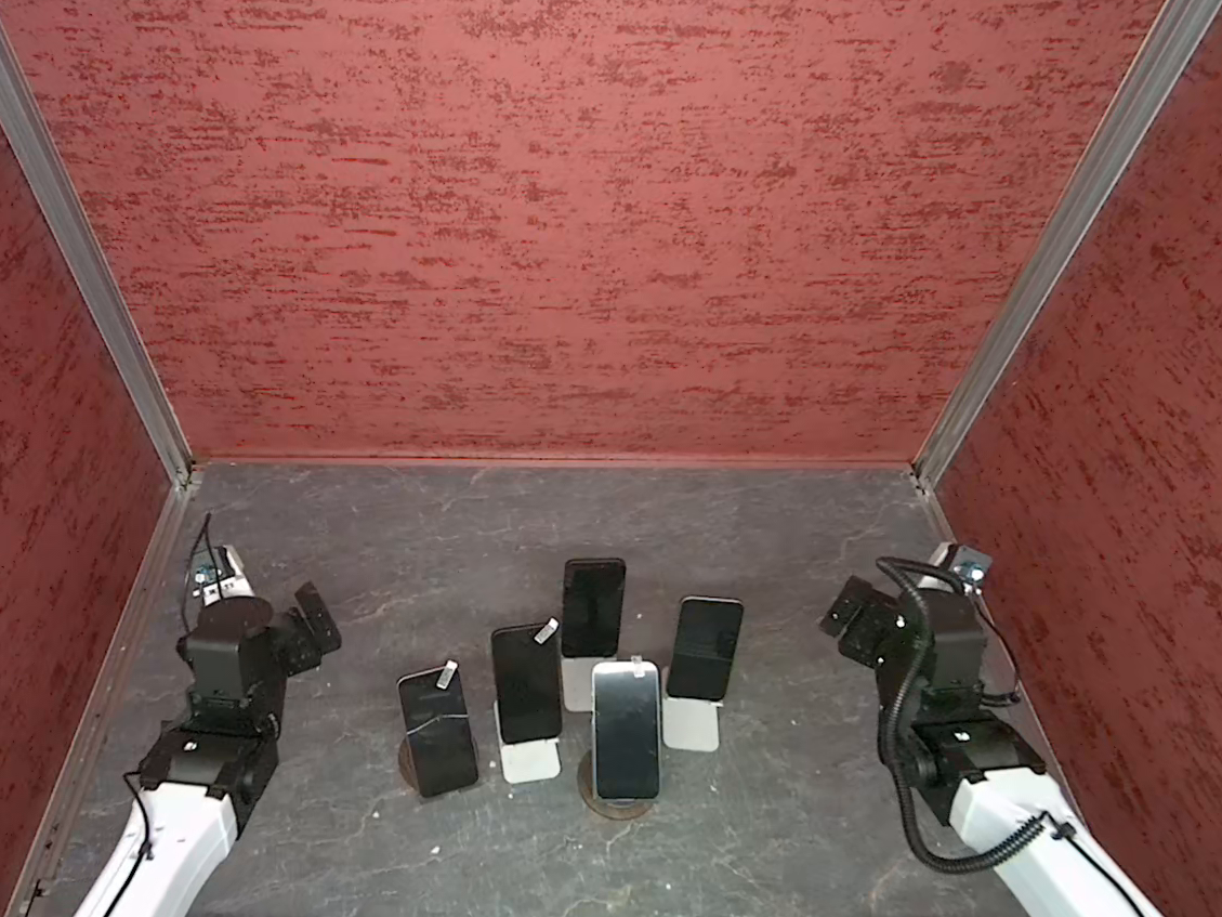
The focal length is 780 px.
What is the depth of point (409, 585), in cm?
108.7
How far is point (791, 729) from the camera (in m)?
0.958
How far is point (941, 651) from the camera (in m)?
0.602
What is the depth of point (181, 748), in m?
0.586
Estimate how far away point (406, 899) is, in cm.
83.1
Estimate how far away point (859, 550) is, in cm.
113.9
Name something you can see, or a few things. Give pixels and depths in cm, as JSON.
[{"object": "grey stand wooden base", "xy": [609, 809], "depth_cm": 88.7}, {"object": "purple case phone", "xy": [434, 715], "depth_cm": 85.4}, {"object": "rear black phone", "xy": [593, 592], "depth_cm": 109.6}, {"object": "black phone on white stand", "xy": [531, 647], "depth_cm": 84.6}]
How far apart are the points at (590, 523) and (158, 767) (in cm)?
72.4
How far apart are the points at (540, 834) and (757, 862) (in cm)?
23.9
